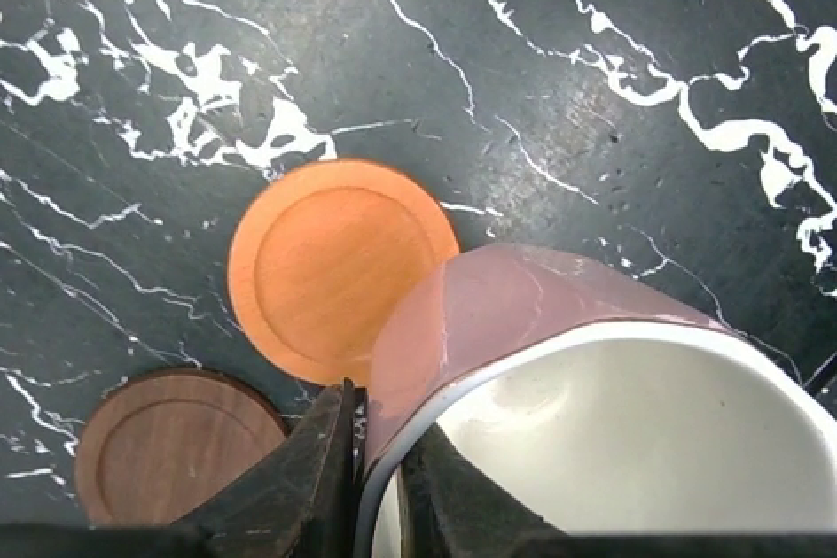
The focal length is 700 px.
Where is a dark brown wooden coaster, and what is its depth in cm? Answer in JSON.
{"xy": [178, 433], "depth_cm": 27.8}
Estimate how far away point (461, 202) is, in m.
0.271
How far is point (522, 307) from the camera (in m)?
0.123
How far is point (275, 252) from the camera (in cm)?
26.3
